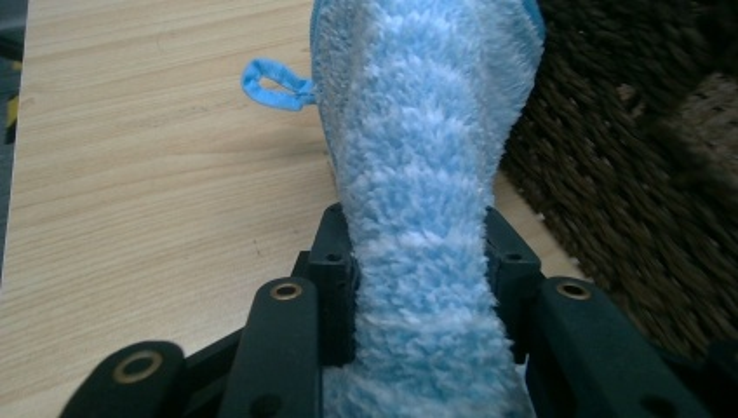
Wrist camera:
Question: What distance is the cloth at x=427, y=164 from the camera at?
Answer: Estimated at 3.1 in.

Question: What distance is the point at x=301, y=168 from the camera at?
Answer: Estimated at 7.5 in.

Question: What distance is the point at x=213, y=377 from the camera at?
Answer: Estimated at 2.6 in.

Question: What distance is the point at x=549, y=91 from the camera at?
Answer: Estimated at 5.7 in.

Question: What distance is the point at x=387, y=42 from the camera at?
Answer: Estimated at 3.3 in.

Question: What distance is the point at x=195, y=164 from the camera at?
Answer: Estimated at 7.5 in.

